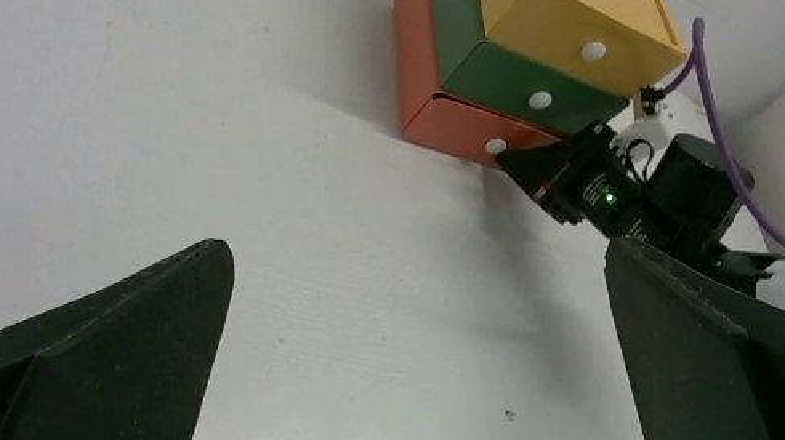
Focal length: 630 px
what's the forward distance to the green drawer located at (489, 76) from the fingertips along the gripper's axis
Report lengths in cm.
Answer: 35
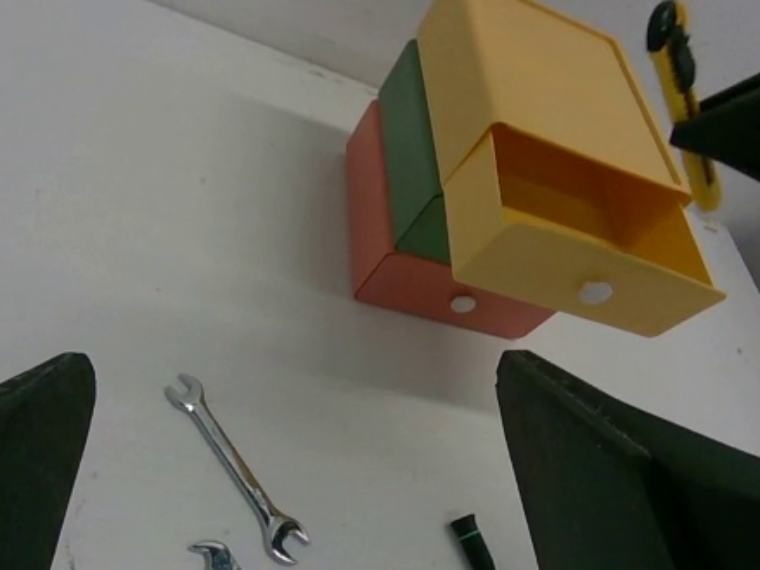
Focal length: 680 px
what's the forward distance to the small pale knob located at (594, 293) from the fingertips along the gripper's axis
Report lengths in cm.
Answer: 20
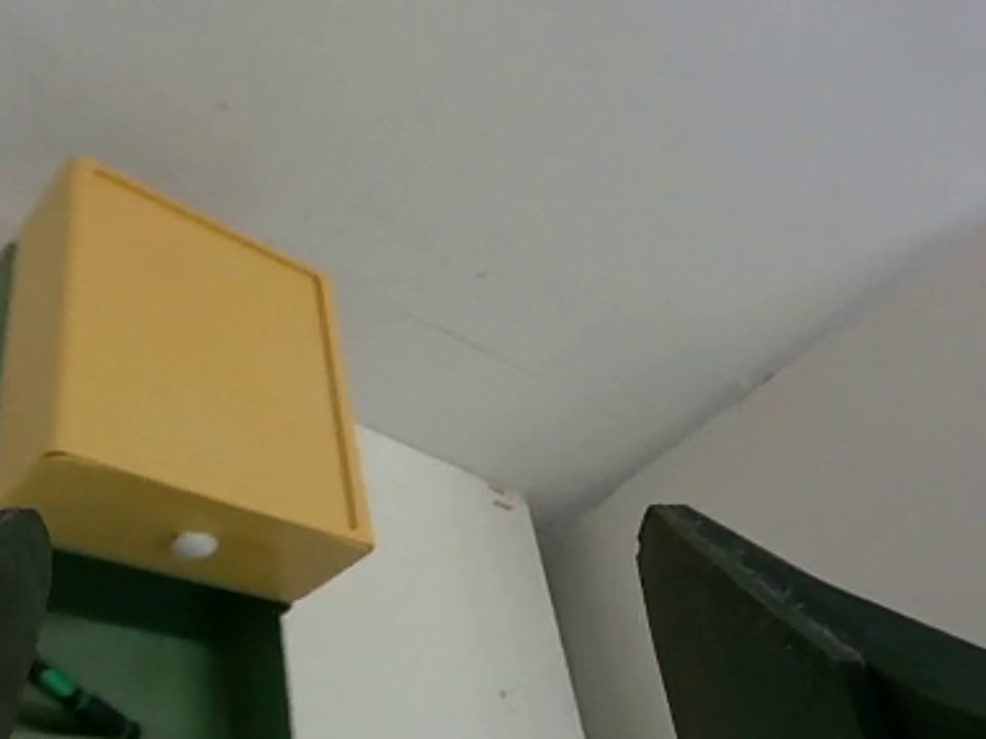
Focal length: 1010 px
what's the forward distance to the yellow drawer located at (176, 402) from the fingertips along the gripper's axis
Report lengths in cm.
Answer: 24
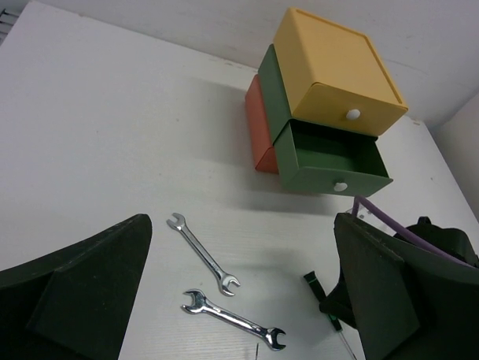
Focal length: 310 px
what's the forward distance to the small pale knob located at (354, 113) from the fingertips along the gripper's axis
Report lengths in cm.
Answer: 31
